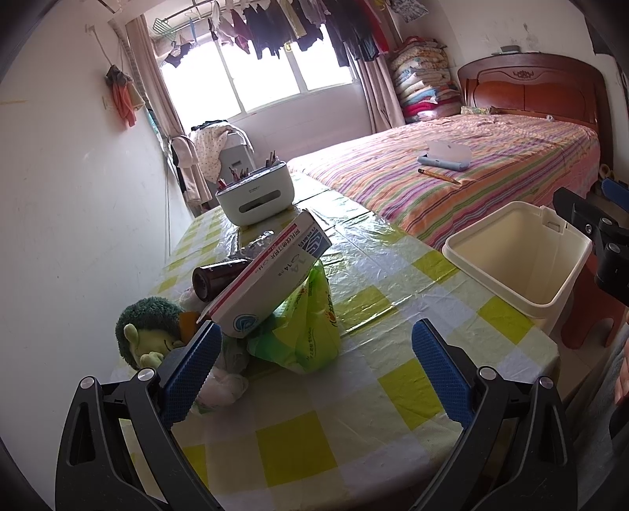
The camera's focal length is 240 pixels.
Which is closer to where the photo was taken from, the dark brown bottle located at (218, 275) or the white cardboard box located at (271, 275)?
white cardboard box
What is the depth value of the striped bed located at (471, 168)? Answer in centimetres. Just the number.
47.6
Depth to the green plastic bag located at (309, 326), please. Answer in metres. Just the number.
0.205
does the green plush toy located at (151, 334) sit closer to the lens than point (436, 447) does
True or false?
false
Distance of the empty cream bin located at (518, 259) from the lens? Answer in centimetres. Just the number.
31.0
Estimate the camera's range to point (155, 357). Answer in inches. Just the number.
7.3
